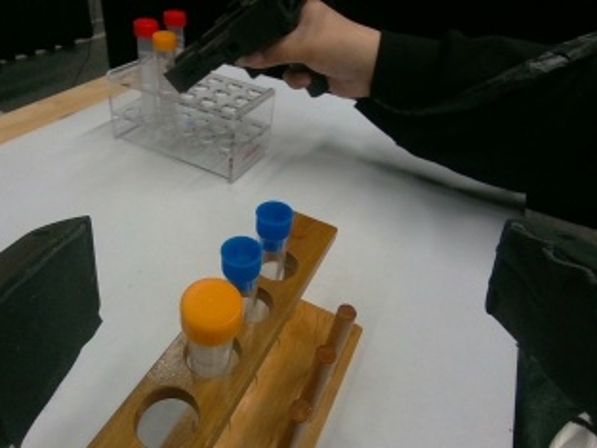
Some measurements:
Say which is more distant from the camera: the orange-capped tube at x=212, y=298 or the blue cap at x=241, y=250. the blue cap
